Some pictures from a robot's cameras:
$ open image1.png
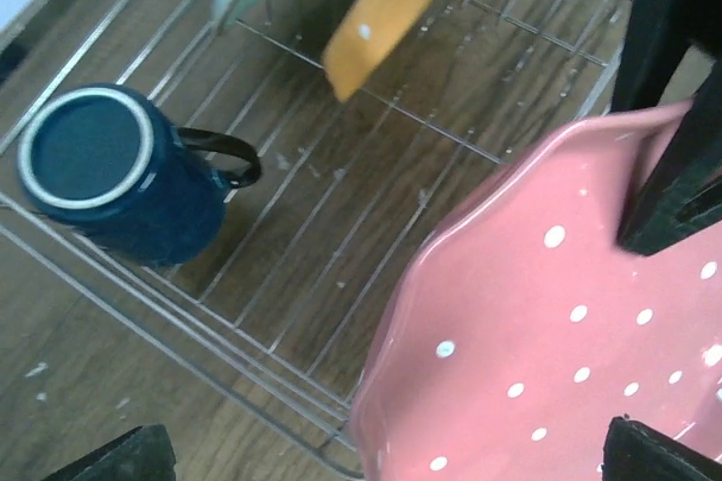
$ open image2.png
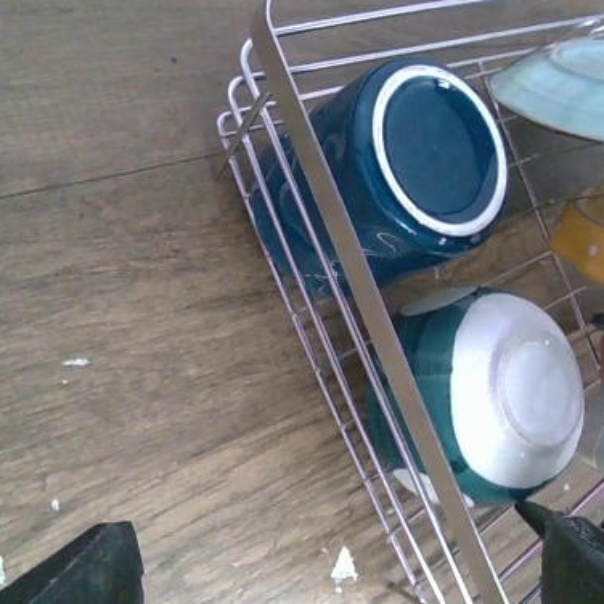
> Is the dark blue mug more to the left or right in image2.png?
Right.
